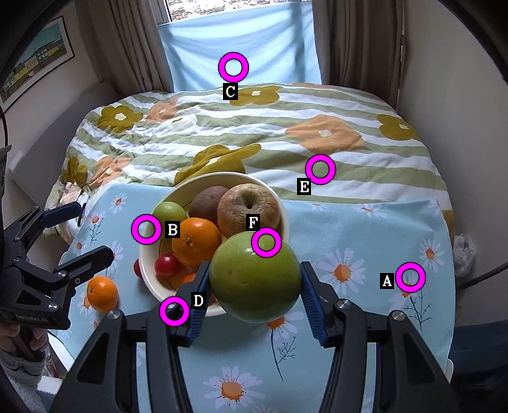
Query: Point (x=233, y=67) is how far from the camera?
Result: About 110.9 centimeters
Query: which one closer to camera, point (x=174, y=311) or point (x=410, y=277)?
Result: Point (x=174, y=311)
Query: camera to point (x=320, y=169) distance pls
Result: About 55.4 centimeters
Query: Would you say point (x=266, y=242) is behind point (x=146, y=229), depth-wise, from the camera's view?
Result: No
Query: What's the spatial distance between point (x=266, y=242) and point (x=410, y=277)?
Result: About 23.2 centimeters
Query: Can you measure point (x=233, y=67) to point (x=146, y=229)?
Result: About 140.2 centimeters
